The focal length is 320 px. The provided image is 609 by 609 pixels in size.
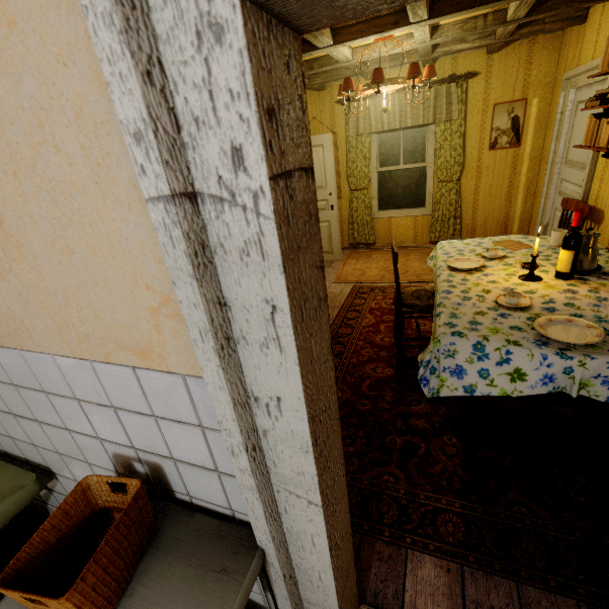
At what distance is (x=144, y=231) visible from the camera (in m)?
0.65

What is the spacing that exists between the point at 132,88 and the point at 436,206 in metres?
6.03

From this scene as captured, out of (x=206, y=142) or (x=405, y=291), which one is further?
(x=405, y=291)

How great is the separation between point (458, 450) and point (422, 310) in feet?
3.73

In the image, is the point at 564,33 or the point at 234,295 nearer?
the point at 234,295

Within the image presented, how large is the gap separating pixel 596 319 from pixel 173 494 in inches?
90.4

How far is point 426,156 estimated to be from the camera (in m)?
5.61

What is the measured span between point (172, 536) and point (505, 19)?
4.91 m

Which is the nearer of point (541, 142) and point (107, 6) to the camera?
point (107, 6)

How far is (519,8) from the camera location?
299 cm

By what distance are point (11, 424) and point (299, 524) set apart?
1.38 m

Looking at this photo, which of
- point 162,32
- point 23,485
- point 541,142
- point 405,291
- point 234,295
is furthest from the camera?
point 541,142

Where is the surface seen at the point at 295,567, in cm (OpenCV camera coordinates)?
(-3, 87, 106)

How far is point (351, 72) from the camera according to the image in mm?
4664

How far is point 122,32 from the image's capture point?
0.43 m

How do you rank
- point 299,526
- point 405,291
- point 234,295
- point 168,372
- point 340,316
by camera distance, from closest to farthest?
1. point 234,295
2. point 168,372
3. point 299,526
4. point 405,291
5. point 340,316

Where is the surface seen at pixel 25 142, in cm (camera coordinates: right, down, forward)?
(-57, -33, 65)

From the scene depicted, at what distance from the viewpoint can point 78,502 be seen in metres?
1.01

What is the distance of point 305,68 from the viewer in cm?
409

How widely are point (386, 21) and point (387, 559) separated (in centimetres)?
410

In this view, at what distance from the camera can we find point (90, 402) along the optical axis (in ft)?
3.47

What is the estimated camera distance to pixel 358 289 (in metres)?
4.76

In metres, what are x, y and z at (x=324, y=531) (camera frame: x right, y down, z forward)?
(0.06, 0.64, 0.91)
